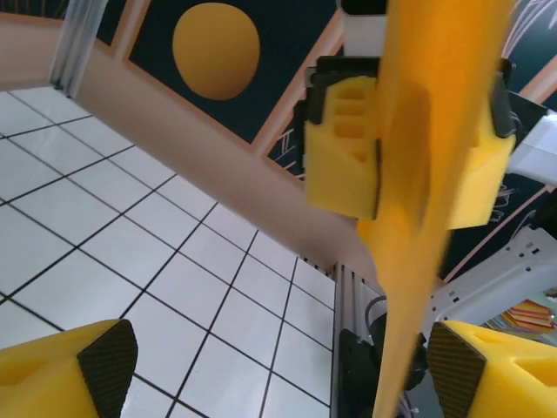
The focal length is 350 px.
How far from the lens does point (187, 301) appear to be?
18.58 inches

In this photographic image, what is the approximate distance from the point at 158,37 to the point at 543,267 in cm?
74.2

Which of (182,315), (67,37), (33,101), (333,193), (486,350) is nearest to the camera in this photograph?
(486,350)

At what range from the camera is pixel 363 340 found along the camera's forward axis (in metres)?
0.616

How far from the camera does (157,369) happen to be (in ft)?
1.235

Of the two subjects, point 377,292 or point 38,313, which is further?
point 377,292

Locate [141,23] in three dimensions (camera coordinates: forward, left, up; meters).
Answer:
(0.681, 0.270, 0.375)

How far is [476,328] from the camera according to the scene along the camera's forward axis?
0.084m

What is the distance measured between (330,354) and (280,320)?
10.0 centimetres

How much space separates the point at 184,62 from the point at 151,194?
29.1cm

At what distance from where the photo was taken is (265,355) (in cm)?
47.8

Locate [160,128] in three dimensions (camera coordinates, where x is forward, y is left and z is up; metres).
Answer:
(0.755, 0.256, 0.182)

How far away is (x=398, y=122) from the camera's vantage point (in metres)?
0.095

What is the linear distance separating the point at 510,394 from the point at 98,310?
0.416 metres

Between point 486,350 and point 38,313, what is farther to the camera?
point 38,313

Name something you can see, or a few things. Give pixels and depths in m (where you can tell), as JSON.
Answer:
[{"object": "aluminium rail", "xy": [357, 296], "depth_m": 0.741}, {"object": "paper", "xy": [426, 174]}]

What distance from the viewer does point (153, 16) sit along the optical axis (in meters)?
0.673

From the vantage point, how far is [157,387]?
0.364 metres
